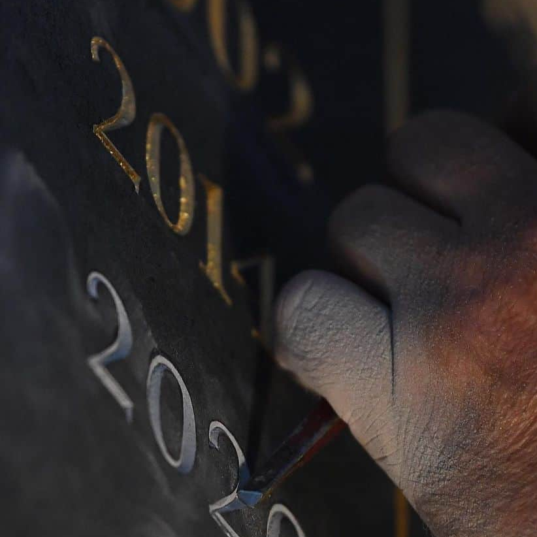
(1) From this photo, how wide is the engraving tool? Answer in m.
Solution: My estimate is 0.008 m.
(2) Depth to the engraved number 2020, please. Answer in m.
Solution: 0.370 m.
